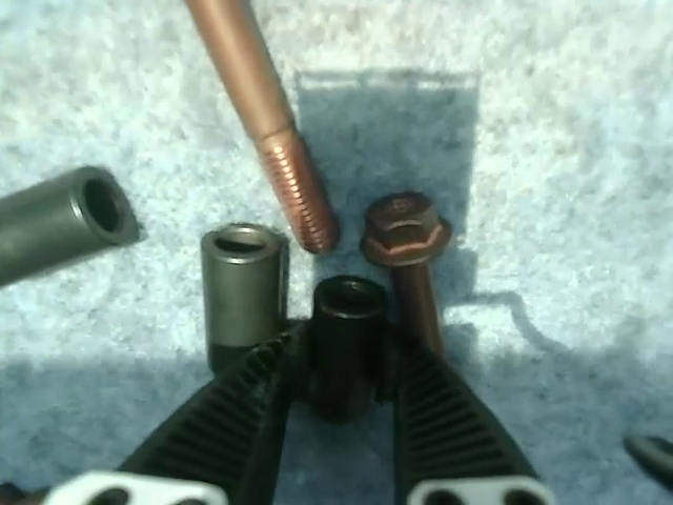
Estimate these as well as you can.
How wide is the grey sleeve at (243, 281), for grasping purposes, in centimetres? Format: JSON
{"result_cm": 1.8}
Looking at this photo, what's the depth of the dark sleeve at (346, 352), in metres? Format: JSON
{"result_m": 0.109}
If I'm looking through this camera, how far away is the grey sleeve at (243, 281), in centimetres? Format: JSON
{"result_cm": 10.1}
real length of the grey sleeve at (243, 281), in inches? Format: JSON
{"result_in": 1.2}
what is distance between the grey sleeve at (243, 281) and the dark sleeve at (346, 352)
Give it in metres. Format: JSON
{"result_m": 0.029}
